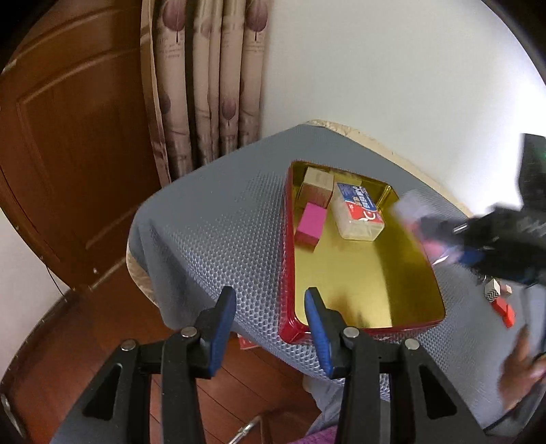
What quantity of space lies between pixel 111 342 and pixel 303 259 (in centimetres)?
90.8

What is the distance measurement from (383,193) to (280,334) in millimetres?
294

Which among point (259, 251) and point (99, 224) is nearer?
point (259, 251)

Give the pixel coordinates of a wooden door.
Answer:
[68, 154]

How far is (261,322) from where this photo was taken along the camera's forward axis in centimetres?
21.5

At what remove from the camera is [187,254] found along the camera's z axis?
0.26m

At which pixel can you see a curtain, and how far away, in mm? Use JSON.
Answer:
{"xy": [205, 85], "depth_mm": 534}

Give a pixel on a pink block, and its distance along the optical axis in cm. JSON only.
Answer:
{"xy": [311, 224], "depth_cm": 27.3}

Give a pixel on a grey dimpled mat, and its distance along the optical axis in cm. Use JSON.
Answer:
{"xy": [222, 239], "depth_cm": 27.1}

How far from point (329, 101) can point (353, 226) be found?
55.2 centimetres

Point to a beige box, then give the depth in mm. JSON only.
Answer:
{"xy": [317, 184], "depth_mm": 288}

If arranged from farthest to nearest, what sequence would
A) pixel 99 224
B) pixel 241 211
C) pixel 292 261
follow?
pixel 99 224
pixel 241 211
pixel 292 261

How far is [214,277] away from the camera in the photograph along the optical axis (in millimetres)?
241

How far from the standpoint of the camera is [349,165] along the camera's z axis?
1.425 feet

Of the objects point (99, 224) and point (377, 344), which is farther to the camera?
point (99, 224)

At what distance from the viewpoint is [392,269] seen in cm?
26.0

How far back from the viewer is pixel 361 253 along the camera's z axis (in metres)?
0.27

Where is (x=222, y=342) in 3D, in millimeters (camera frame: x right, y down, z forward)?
(-20, 45, 79)

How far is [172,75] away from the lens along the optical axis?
17.09 inches

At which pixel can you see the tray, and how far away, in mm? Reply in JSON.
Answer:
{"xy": [358, 273], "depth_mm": 254}

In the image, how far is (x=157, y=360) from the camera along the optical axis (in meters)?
0.06

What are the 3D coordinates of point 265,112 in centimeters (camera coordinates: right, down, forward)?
(-1.8, -51.6, 78.9)

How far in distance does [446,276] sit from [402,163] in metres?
0.39
